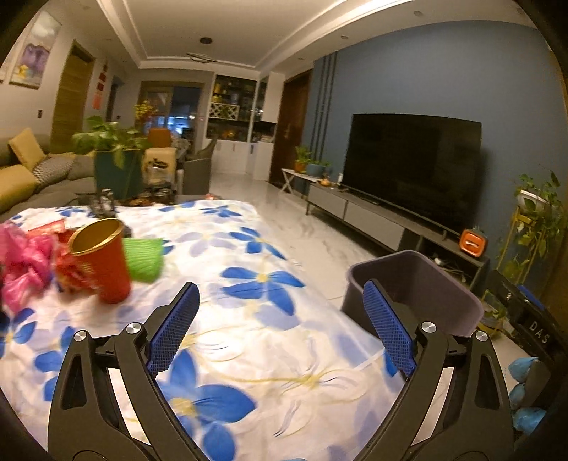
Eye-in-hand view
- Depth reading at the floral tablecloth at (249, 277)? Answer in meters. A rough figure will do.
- 0.3 m
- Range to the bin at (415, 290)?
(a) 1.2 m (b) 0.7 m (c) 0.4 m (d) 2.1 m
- c
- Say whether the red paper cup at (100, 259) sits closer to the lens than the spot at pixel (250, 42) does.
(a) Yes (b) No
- a
